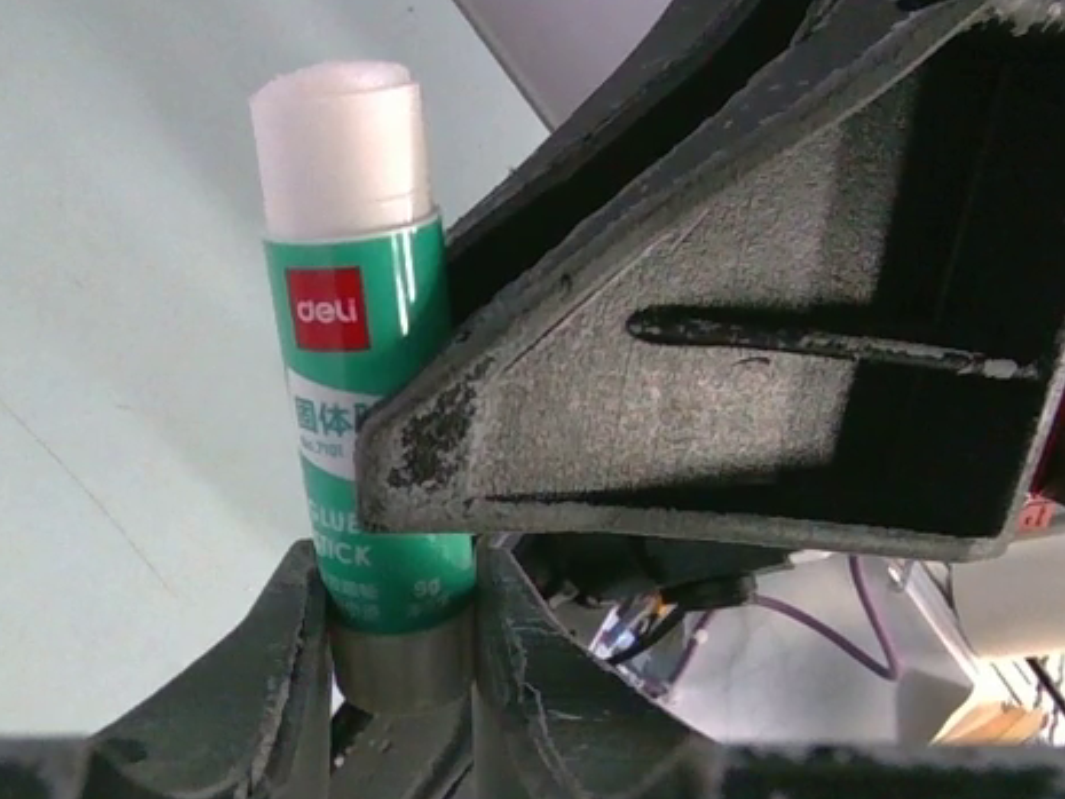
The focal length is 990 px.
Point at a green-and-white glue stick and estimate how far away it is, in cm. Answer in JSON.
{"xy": [356, 239], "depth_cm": 10.0}
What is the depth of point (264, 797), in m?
0.072
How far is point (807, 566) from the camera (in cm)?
72.4
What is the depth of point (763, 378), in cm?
11.7
